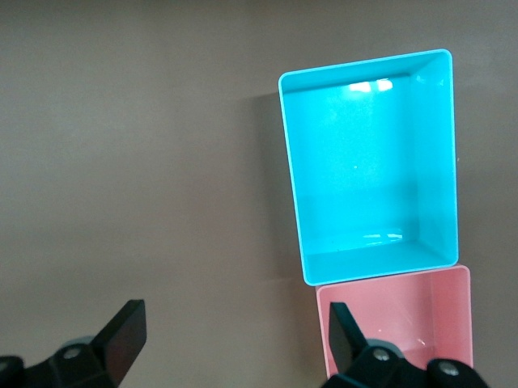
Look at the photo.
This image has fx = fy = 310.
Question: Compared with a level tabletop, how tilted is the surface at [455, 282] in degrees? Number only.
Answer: 82

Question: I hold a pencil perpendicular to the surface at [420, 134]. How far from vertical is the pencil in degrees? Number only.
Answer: 86

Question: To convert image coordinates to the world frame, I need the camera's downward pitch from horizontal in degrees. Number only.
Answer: 81

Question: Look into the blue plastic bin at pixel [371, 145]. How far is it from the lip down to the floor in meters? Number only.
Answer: 0.098

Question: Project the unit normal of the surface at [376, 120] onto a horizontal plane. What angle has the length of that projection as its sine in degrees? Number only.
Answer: 0

